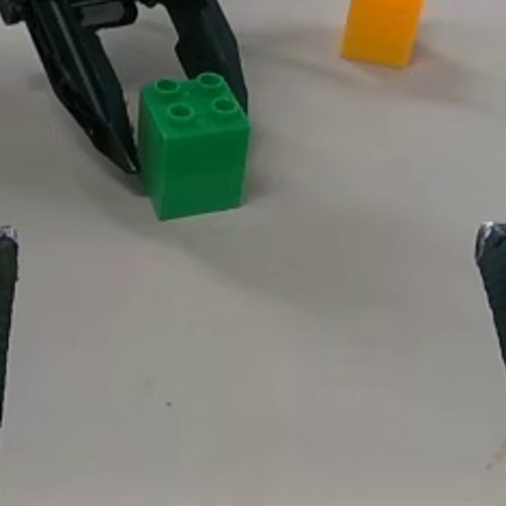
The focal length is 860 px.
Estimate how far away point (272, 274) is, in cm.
27.5
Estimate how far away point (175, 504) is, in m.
0.212
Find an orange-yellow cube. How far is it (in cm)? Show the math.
Location: (386, 9)
Opposite edges: (349, 1), (421, 16)
Apparent span = sqrt((421 - 349)^2 + (16 - 1)^2) = 74 px
Real span ≈ 3.1 cm
Distance from the camera = focal length * real span / apparent span = 860 * 3.1 / 74 = 36.0 cm
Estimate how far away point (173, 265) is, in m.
0.275
